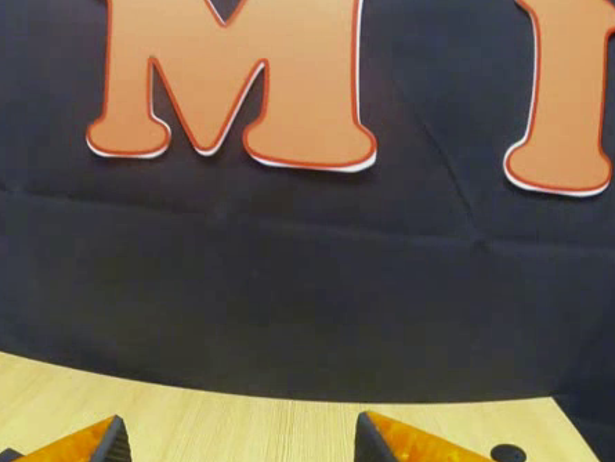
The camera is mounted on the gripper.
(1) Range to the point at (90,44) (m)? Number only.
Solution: 0.475
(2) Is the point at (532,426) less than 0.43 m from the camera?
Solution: No
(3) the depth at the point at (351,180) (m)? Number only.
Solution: 0.501
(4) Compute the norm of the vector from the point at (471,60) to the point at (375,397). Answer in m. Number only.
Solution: 0.523
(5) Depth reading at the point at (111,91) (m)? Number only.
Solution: 0.490
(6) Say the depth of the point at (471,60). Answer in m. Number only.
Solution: 0.452
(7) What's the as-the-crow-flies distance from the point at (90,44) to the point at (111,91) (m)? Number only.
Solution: 0.084
